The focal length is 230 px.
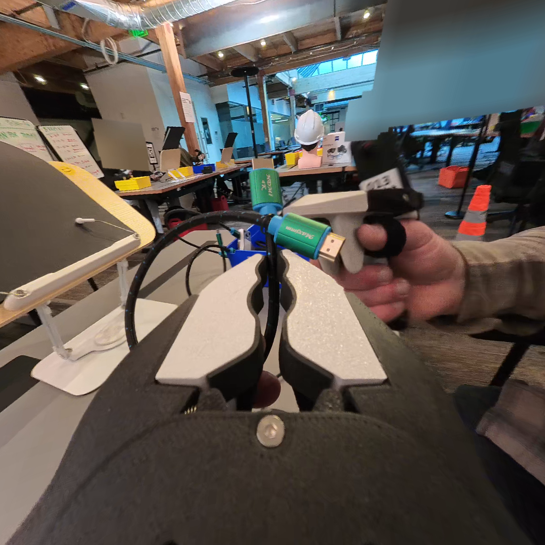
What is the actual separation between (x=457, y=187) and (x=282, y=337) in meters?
4.891

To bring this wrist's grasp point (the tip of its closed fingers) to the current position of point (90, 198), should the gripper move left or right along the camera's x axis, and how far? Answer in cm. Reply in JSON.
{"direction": "left", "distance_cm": 35.9}

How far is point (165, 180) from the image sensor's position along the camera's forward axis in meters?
2.796

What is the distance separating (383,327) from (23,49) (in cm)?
748.9

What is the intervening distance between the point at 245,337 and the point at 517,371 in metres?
1.491

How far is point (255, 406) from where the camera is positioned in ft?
0.488

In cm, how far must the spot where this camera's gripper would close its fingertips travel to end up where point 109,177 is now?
358.3

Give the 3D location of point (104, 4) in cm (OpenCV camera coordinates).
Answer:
(-213.9, -342.2, 291.8)

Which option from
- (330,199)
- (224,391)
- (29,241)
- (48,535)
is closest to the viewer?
(48,535)

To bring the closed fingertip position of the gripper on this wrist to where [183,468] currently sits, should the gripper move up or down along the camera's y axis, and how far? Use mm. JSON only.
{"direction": "down", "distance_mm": 48}

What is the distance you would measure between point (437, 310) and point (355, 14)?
24.294 feet

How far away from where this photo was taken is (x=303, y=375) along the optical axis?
68 millimetres

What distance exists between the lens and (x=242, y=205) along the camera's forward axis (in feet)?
14.200

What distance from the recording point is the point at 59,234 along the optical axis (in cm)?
37.1

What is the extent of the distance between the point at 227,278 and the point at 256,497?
0.075 meters

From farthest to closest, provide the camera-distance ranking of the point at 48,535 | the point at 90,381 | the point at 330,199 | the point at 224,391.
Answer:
1. the point at 90,381
2. the point at 330,199
3. the point at 224,391
4. the point at 48,535

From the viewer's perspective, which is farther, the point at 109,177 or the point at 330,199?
the point at 109,177

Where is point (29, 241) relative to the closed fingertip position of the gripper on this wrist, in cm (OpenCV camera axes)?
(-36.0, -3.5, 19.5)

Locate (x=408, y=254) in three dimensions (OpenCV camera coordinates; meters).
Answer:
(0.122, -0.016, 0.206)

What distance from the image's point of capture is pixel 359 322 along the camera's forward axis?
0.264 feet

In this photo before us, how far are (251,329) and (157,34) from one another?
5408mm

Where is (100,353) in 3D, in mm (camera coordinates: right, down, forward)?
(-317, 149, 421)

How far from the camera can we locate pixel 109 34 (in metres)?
3.855

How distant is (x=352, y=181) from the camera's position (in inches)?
90.74

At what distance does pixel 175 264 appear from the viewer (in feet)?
2.406

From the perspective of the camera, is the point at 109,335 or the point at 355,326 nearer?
the point at 355,326

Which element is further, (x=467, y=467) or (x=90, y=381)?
(x=90, y=381)
